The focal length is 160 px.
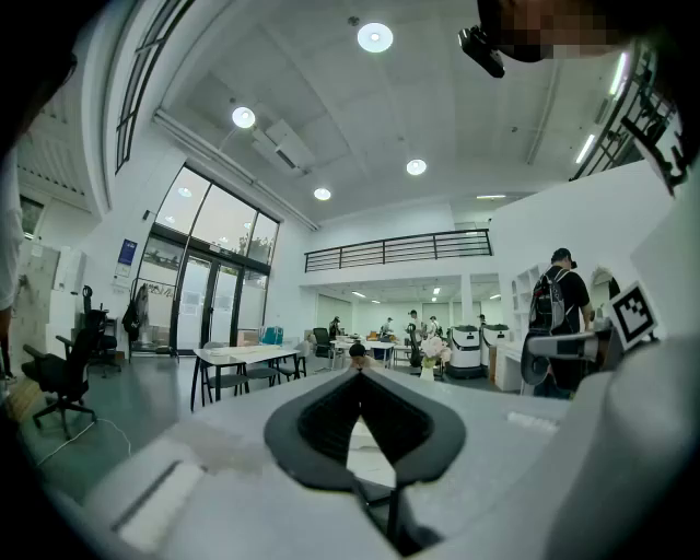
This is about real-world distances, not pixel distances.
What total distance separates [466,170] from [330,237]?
16.729ft

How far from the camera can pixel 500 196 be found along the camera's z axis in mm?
3648

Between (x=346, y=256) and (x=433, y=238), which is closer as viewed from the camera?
(x=433, y=238)

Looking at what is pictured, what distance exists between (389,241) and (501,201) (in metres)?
4.342

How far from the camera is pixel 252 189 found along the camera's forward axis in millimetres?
3862

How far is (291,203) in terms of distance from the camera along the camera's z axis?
5047mm

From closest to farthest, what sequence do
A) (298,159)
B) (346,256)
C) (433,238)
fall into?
(298,159) → (433,238) → (346,256)

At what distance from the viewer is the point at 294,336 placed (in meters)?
5.447

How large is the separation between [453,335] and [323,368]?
9.589ft

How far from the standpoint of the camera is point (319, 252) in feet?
18.992

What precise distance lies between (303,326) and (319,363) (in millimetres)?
2293

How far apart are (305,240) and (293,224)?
0.767 m

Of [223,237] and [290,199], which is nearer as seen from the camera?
[223,237]

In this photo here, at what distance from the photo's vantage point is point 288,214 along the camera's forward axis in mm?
5202

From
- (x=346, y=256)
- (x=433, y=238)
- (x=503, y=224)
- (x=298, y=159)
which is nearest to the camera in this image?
(x=503, y=224)

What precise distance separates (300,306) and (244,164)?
4838mm

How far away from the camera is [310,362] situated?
389.9 centimetres

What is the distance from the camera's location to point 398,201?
185.68 inches

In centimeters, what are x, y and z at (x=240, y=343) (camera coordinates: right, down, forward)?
(-309.3, 157.7, 374.8)

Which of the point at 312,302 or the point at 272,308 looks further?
the point at 312,302

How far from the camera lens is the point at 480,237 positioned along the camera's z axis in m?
3.777

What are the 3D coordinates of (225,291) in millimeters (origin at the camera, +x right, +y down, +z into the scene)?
(-3385, 165, 3650)

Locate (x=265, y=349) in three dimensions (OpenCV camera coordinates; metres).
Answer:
(-1.157, 0.824, 1.877)
